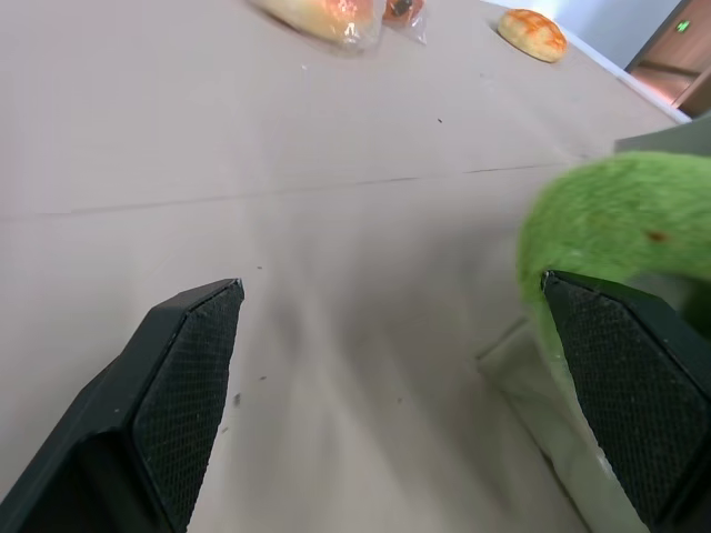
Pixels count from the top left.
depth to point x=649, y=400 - 0.067 meters.
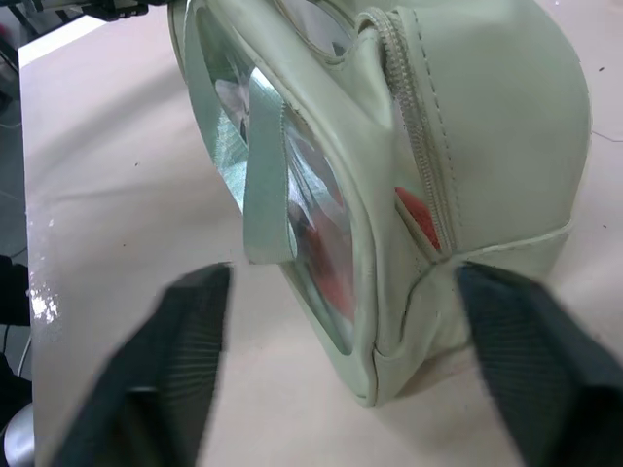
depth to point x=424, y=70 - 0.092 meters.
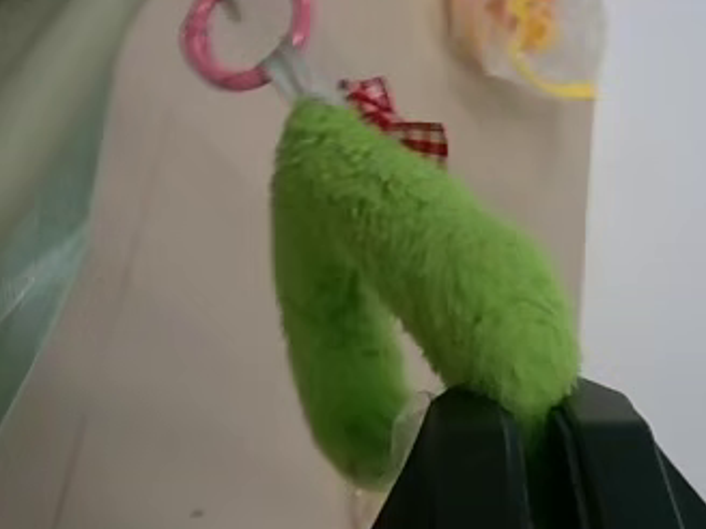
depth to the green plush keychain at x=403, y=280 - 0.094 meters.
